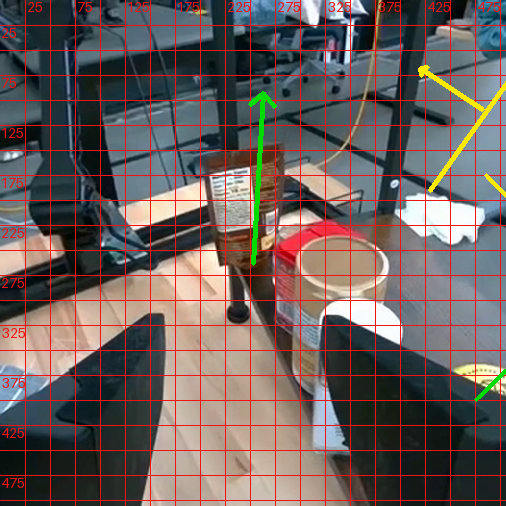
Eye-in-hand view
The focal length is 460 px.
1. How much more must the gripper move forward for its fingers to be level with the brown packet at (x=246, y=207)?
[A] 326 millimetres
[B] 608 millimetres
A
